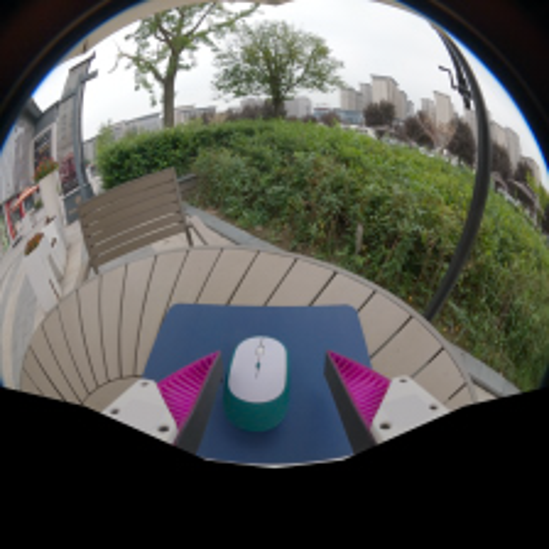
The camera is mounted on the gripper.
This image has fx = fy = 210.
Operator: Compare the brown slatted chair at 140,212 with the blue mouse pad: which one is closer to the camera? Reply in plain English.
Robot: The blue mouse pad is closer to the camera.
